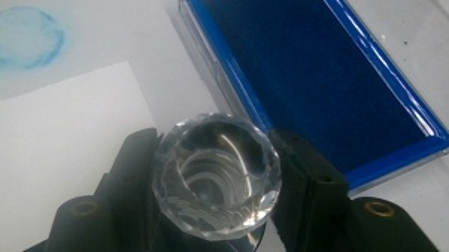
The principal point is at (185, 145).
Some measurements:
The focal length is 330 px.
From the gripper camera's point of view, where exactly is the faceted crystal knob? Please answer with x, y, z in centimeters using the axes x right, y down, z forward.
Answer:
(0.8, 0.5, 8.8)
